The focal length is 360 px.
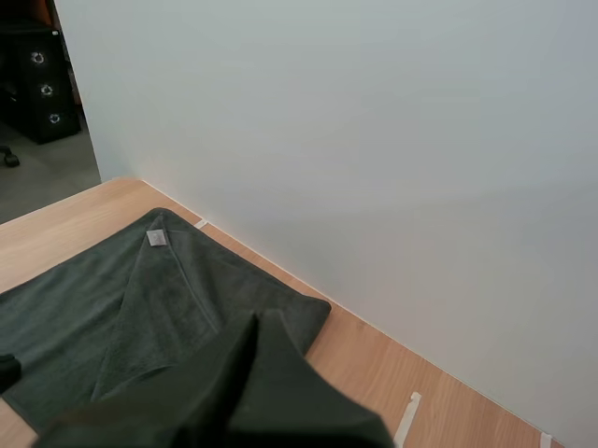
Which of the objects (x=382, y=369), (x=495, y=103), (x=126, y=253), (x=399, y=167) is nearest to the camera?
(x=495, y=103)

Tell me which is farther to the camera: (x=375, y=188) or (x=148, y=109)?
(x=148, y=109)

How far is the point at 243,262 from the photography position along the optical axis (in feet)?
1.992

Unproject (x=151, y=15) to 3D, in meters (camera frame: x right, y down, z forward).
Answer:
(-0.211, -0.296, 0.499)

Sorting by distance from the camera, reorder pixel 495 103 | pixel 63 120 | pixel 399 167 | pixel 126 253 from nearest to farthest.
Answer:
pixel 495 103
pixel 399 167
pixel 126 253
pixel 63 120

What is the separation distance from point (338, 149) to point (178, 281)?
1.025ft

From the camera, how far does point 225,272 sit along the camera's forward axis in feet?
1.911

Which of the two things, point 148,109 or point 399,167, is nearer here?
point 399,167

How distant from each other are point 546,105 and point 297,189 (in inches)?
11.90

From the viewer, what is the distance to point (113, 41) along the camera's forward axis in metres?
0.571

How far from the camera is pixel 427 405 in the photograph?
1.562ft

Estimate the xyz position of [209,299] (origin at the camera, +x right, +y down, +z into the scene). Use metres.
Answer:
(-0.138, 0.107, 0.535)

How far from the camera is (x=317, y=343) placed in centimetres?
51.8

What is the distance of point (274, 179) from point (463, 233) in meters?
0.265

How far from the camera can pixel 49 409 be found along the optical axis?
0.389 meters

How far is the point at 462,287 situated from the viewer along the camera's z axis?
43.9cm

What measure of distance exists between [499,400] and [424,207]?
0.994ft

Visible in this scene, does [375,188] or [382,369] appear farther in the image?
[382,369]

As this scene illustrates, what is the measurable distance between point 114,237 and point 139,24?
1.084 feet

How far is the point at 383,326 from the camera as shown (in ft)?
1.804

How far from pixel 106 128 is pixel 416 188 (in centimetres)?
62.7

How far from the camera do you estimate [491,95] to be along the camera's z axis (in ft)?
1.058

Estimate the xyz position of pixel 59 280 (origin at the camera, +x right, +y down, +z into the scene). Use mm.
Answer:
(-350, 77, 514)
